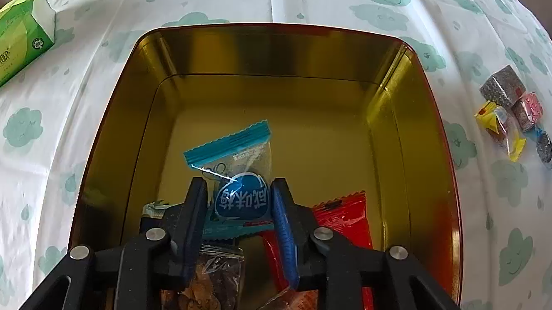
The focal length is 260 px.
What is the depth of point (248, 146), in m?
0.118
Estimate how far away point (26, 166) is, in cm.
16.3
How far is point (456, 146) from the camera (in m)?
0.144
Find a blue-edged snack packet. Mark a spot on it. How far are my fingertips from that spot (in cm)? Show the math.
Where the fingertips would meet: pixel (237, 187), depth ≈ 13.1 cm
Blue-edged snack packet: pixel (235, 163), depth ≈ 11.4 cm
Forward = object depth - fingertip depth = 11.4 - 13.1 = -1.7 cm
Right of the fingertips ≈ -0.1 cm
Down from the fingertips ≈ -1.5 cm
Straight-line distance = sqrt(forward^2 + right^2 + down^2) = sqrt((-1.7)^2 + (-0.1)^2 + (-1.5)^2) = 2.3 cm
